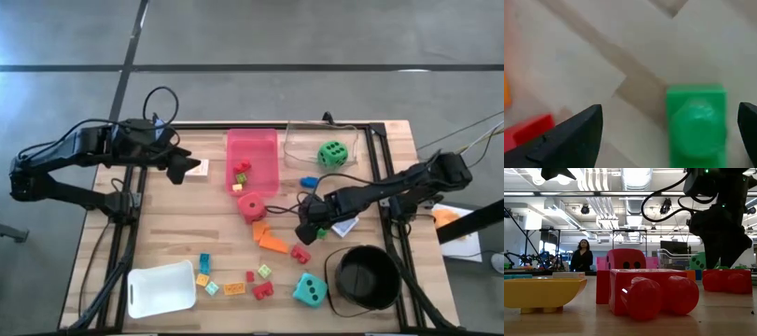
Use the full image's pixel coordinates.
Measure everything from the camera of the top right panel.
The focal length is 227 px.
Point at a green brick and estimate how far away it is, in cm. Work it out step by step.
Position in the image: (696, 136)
Edge pixels: (669, 144), (726, 144)
Span in the image = 726 - 669 = 57 px
Real span ≈ 2.8 cm
Depth = focal length · real span / span in the image = 227 · 2.8 / 57 = 11.2 cm
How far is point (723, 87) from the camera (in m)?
0.13
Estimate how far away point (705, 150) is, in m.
0.10
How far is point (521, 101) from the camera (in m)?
0.15
